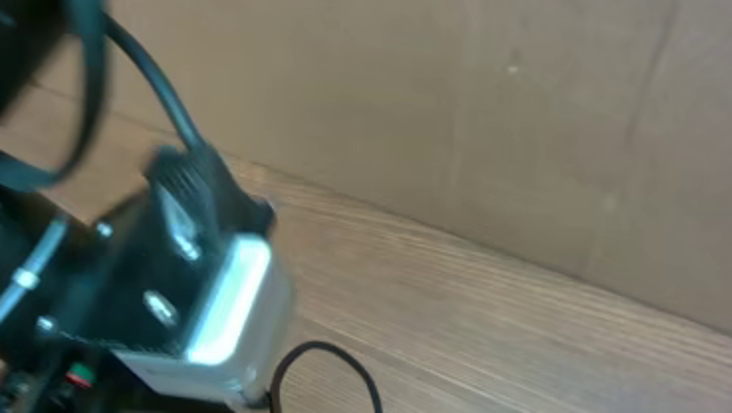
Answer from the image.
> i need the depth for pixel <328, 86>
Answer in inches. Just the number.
26
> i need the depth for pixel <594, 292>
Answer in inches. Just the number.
26
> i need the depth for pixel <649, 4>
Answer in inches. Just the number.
18
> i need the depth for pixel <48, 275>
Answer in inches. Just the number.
8
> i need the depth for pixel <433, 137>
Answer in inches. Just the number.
25
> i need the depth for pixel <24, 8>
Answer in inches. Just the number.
7
